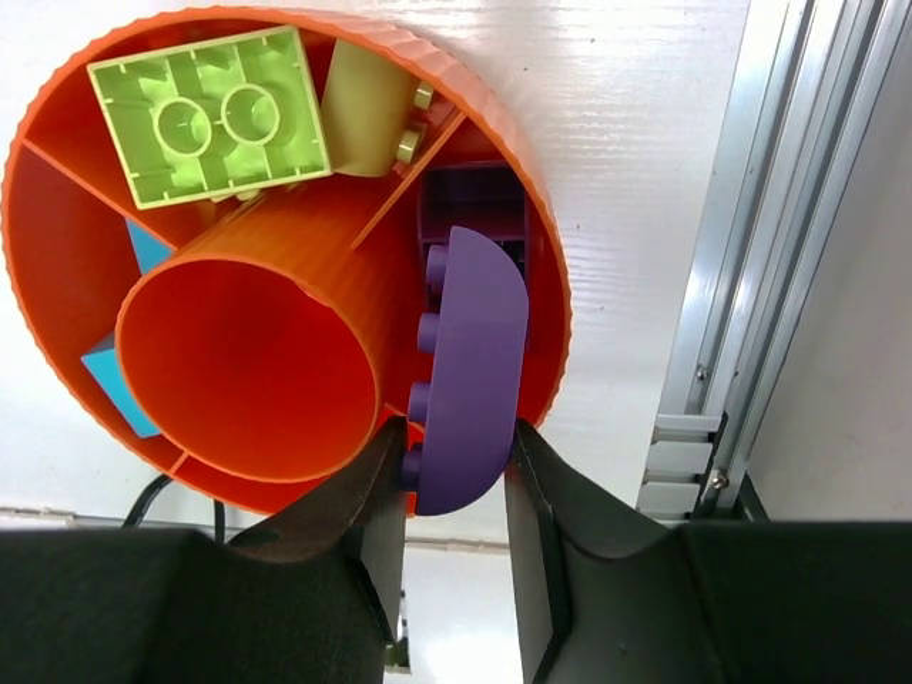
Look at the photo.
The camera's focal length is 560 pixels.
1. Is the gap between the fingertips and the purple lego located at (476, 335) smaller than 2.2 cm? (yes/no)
no
